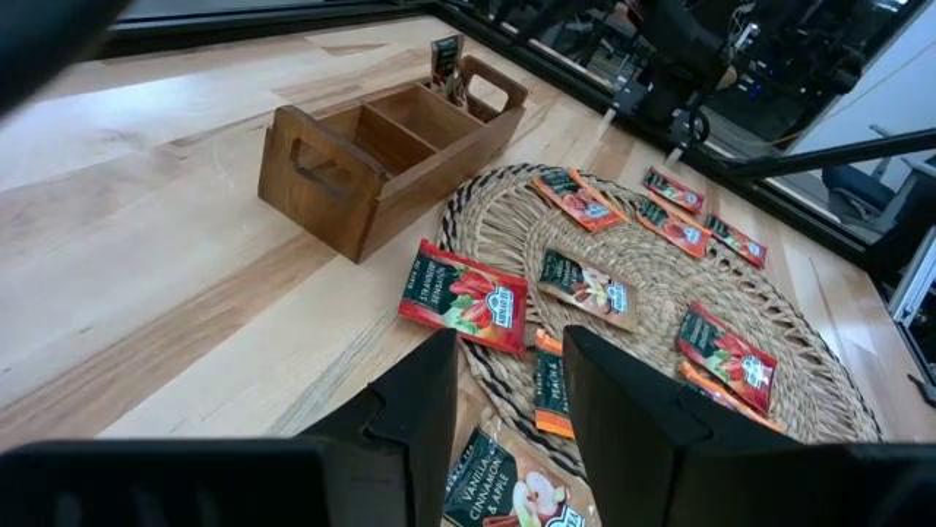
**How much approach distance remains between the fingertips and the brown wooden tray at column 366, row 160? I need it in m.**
About 0.154 m, forward only.

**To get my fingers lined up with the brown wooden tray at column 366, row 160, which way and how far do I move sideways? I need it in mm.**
Should be 65 mm left.

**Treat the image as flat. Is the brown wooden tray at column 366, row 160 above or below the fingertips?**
The brown wooden tray at column 366, row 160 appears above the fingertips in the image.

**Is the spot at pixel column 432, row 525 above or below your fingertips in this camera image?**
In the camera image, the spot at pixel column 432, row 525 is below the fingertips.

